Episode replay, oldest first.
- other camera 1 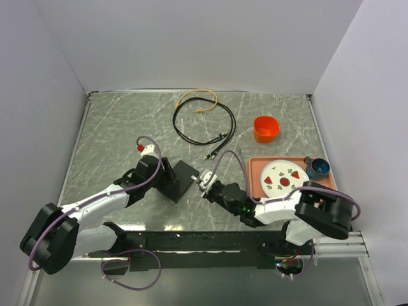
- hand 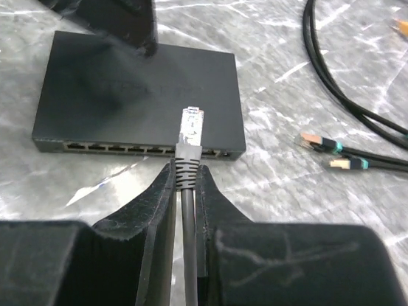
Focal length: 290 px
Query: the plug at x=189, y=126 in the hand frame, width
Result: 1.3 cm.
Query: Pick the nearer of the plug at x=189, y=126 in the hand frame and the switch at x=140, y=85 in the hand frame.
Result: The plug.
